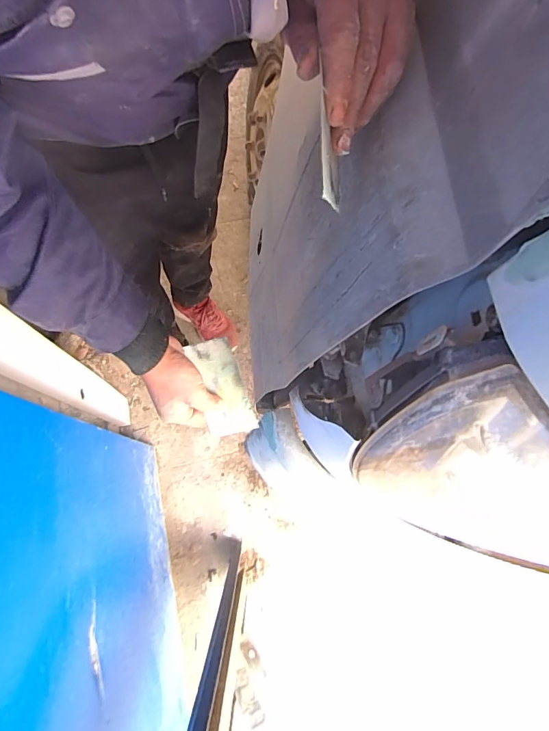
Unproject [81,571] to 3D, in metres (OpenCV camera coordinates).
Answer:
(-0.272, 0.283, 0.582)

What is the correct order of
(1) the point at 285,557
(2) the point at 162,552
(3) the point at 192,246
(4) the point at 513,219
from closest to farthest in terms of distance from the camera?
1. (4) the point at 513,219
2. (3) the point at 192,246
3. (2) the point at 162,552
4. (1) the point at 285,557

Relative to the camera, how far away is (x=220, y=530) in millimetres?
1146

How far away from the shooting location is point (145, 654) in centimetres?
81.8

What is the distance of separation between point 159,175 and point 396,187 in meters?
0.380

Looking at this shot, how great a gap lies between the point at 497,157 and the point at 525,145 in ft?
0.056

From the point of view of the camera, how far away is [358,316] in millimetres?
322

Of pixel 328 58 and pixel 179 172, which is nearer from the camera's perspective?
pixel 328 58

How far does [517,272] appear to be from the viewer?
0.199 meters

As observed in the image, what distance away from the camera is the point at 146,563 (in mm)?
912

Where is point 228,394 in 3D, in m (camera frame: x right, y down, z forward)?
(-0.067, 0.036, 0.567)

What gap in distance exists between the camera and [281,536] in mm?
1174

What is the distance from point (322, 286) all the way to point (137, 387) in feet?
3.222

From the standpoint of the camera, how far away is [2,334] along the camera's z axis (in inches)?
21.17

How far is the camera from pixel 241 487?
1.179 m

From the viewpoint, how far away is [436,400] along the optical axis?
263 mm

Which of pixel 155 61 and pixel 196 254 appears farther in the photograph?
pixel 196 254

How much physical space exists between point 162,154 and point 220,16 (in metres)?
0.336

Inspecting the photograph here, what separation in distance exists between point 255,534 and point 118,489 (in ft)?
1.618

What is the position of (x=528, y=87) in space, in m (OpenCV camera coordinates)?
(0.122, -0.135, 0.180)

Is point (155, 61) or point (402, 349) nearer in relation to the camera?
point (155, 61)

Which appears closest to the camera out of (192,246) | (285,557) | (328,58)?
(328,58)

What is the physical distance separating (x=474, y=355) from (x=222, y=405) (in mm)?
371
